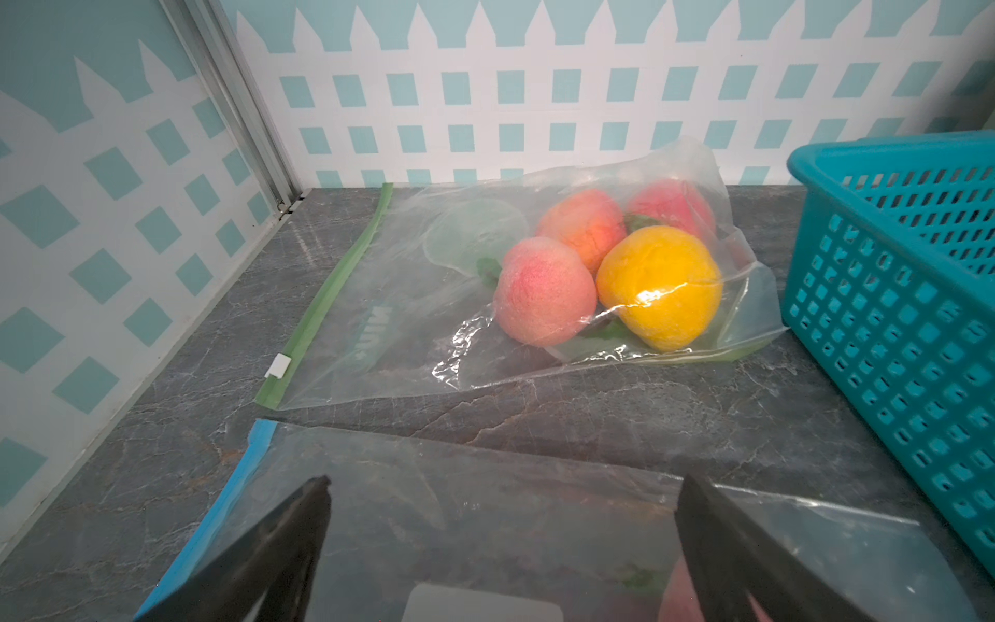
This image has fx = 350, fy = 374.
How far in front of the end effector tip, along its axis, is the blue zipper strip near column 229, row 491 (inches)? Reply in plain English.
The forward offset of the blue zipper strip near column 229, row 491 from the gripper's fingertips along the gripper's pointing direction is 2.5 in.

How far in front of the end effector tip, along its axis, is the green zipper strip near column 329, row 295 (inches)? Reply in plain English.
The forward offset of the green zipper strip near column 329, row 295 from the gripper's fingertips along the gripper's pointing direction is 7.7 in.

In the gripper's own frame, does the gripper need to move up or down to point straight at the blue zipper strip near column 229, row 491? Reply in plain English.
For pointing at the blue zipper strip near column 229, row 491, the required vertical shift in the gripper's frame is down.

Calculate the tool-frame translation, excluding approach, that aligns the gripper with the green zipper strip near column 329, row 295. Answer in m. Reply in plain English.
To line the gripper up with the green zipper strip near column 329, row 295 in its own frame, it should move 0.142 m left and 0.037 m down.

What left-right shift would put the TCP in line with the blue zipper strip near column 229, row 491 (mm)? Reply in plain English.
The left-right offset of the blue zipper strip near column 229, row 491 with respect to the end effector is 148 mm left.

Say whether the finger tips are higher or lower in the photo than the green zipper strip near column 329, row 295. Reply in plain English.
The finger tips are lower in the photo.

